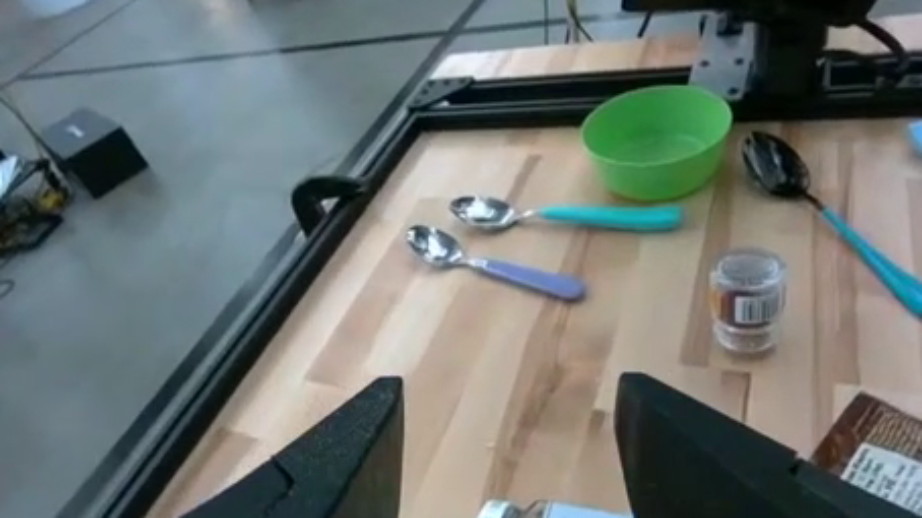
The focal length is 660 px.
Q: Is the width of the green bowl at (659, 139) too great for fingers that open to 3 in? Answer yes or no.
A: Yes.
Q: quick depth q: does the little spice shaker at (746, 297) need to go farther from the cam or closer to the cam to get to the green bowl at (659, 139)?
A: Farther.
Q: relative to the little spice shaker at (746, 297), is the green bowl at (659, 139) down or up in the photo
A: Up.
